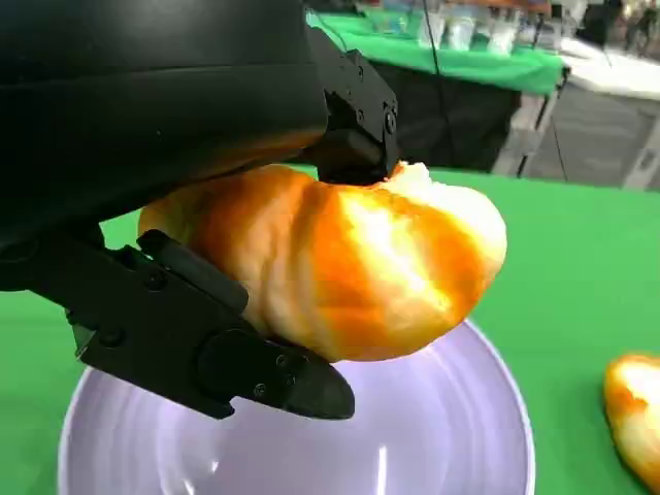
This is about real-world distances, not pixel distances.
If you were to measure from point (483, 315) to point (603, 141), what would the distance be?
92.4 centimetres

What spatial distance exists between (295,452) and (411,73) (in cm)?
81.2

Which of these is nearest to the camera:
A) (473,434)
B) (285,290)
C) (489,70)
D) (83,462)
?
(285,290)

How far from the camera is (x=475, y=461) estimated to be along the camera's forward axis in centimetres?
17.6

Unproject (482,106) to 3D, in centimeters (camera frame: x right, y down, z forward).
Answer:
(31.6, -30.8, 87.1)

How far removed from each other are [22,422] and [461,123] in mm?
894

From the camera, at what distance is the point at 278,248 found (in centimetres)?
10.0

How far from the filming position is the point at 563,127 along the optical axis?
3.066 ft

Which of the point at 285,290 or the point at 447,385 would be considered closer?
the point at 285,290

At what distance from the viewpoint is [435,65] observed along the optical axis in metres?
0.825

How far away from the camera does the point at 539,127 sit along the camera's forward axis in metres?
0.902

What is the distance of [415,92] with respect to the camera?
85.1 centimetres

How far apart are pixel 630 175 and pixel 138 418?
1214 millimetres

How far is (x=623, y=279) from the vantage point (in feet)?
1.081

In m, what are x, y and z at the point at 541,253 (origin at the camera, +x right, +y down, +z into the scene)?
(0.180, 0.004, 0.352)

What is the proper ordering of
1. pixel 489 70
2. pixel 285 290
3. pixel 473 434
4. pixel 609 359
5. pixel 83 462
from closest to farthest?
pixel 285 290
pixel 83 462
pixel 473 434
pixel 609 359
pixel 489 70

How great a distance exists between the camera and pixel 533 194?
0.458 metres

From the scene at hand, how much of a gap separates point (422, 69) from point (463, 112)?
0.434 ft

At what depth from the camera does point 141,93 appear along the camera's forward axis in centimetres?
6.0

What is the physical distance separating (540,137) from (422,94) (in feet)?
0.977

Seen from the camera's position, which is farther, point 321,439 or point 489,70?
point 489,70

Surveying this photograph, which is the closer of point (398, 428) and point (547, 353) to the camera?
point (398, 428)

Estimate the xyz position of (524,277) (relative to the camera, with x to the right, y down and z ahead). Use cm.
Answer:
(14.9, 2.3, 32.0)
